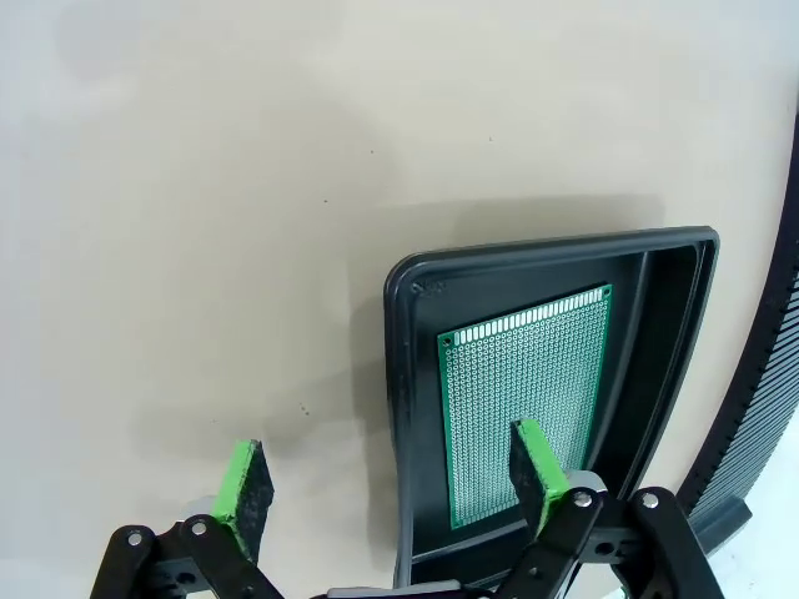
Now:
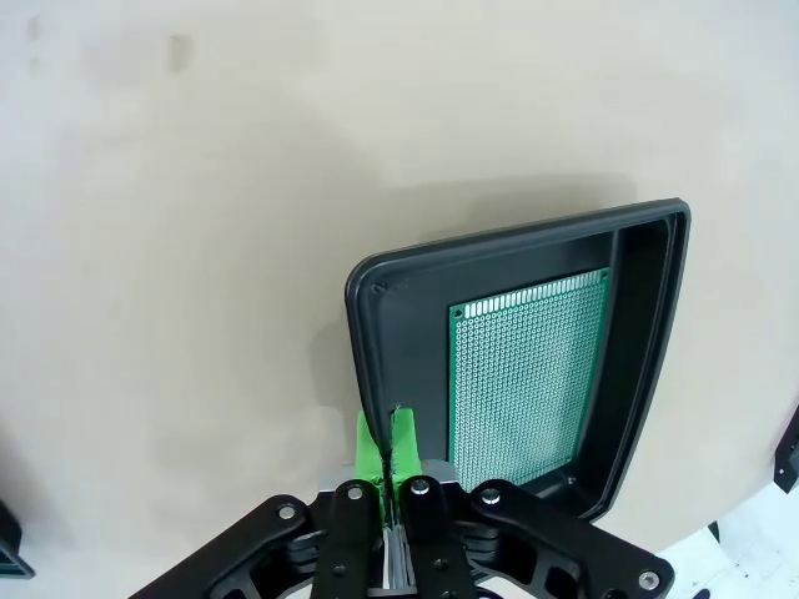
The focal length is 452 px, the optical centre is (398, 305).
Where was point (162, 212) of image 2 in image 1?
out of view
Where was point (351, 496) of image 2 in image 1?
on the gripper
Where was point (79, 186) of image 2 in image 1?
out of view
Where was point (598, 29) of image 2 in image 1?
[39, 307]
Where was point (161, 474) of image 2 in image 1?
out of view
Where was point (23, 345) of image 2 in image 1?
out of view
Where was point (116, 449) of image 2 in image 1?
out of view
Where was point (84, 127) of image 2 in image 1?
out of view
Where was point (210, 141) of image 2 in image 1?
out of view
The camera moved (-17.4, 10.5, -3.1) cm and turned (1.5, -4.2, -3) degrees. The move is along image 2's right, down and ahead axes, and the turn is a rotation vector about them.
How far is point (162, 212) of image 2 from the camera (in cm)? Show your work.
Match in image 1: out of view, so can't triangulate
Depth by eye ≈ 13.1 cm
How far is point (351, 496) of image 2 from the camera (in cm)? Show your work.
Match in image 1: it moves with the camera, so can't triangulate
Depth by eye ≈ 10.4 cm
